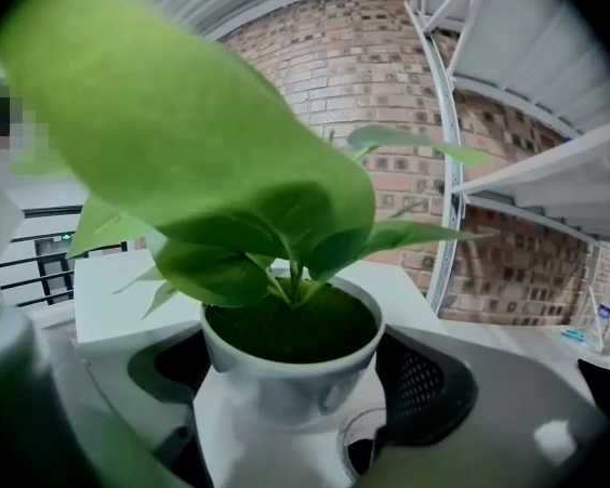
> What's the range from the camera to the surface at (x=385, y=189)?
(1) 113.8 centimetres
(2) 74.3 centimetres
(3) 31.7 centimetres
(4) 48.5 centimetres
4
> Please report the distance between the lens and the white pot at (x=292, y=371).
(1) 5.7 centimetres
(2) 11.1 centimetres
(3) 2.9 centimetres
1
> Find the depth of the surface at (x=294, y=97).
(1) 88.5 centimetres
(2) 54.3 centimetres
(3) 235.0 centimetres
(4) 144.2 centimetres
2
> If I'm looking through this camera, how far away is the surface at (x=366, y=276)?
(1) 82.1 centimetres
(2) 40.8 centimetres
2
> How far apart are the white pot at (x=292, y=371) and the surface at (x=334, y=133) in real space, point to point?
(1) 35.6 centimetres
(2) 64.7 centimetres
2
> Compute the norm of the vector from the surface at (x=171, y=319) to the surface at (x=385, y=189).
(1) 29.4 centimetres
(2) 61.8 centimetres
2
> What's the z-distance of the surface at (x=346, y=108) from the camera?
(1) 48.5 centimetres
(2) 171.7 centimetres
(3) 25.8 centimetres
(4) 91.3 centimetres
1
